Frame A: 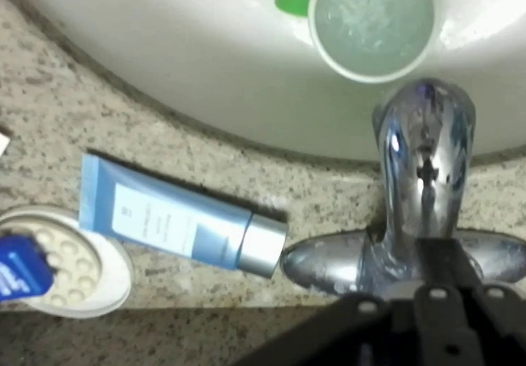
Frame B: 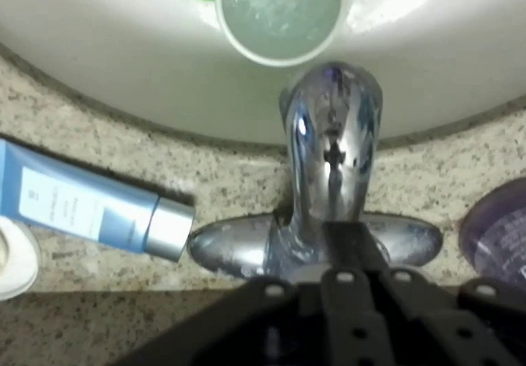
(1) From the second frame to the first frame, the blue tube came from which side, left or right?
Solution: left
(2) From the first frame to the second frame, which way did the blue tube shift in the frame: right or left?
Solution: left
